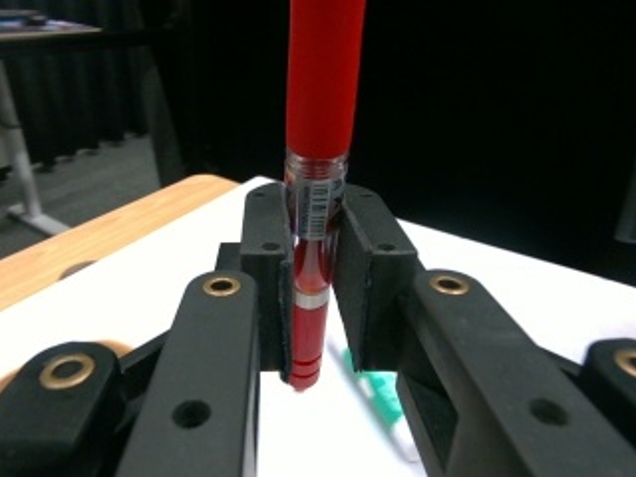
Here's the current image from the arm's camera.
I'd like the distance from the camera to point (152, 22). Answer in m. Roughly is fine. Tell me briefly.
1.3 metres.
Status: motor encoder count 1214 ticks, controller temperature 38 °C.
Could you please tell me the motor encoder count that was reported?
1214 ticks
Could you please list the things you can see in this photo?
I can see a red marker-like object with a barcode label, a dark gripper, a green and white object, a white surface with a wooden edge, and a table leg in the background.
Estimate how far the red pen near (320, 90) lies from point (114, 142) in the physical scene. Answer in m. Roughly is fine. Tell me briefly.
Approximately 2.6 metres.
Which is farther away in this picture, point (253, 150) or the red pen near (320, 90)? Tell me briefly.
Point (253, 150) lies farther out.
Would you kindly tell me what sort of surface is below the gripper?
It is a white surface, with light wood visible along its edge.
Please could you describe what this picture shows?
A dark two-fingered gripper is holding a red, pen-like object upright above a white surface, with a dark background behind it.
